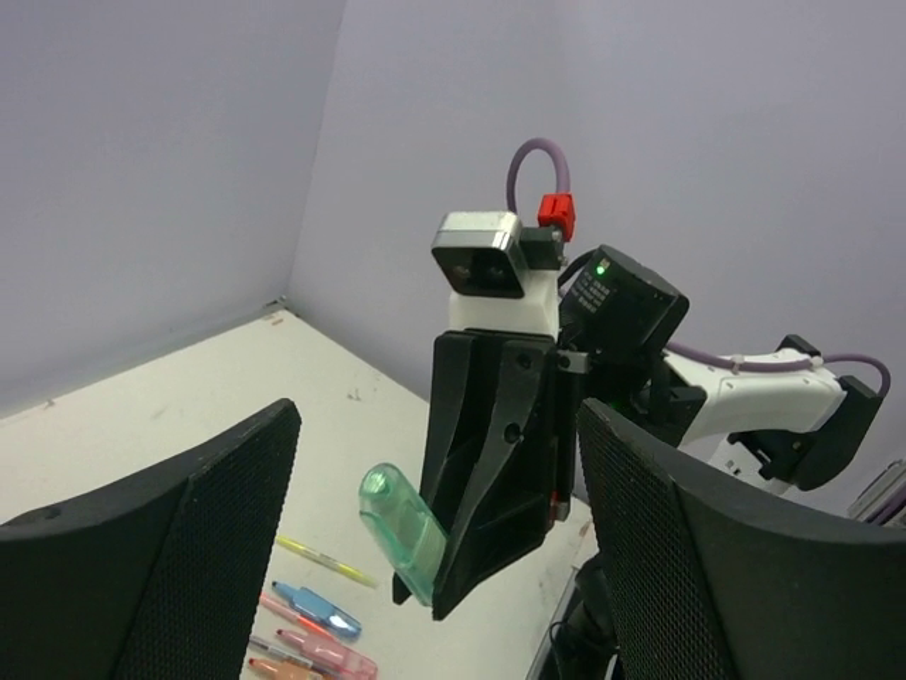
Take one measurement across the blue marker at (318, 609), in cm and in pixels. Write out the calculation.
Physical size ≈ 11.2 cm
Endpoints: (274, 582), (358, 634)
Apparent size = sqrt((358 - 274)^2 + (634 - 582)^2) = 99 px
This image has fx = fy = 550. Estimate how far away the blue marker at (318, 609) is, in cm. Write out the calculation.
Distance = focal length * physical size / apparent size = 550 * 11.2 / 99 = 62.2 cm
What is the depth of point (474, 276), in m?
0.270
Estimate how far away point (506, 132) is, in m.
0.826
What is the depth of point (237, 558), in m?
0.107
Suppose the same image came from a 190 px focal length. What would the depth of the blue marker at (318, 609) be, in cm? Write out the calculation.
Distance = focal length * physical size / apparent size = 190 * 11.2 / 99 = 21.5 cm
